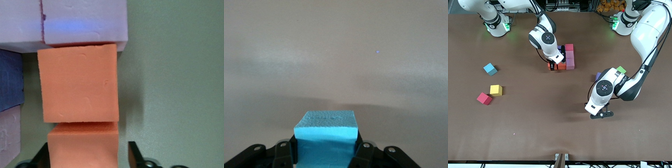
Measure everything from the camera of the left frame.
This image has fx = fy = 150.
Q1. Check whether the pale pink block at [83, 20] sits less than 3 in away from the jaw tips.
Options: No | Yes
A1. No

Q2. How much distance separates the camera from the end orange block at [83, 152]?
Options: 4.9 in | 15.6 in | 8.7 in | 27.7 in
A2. 4.9 in

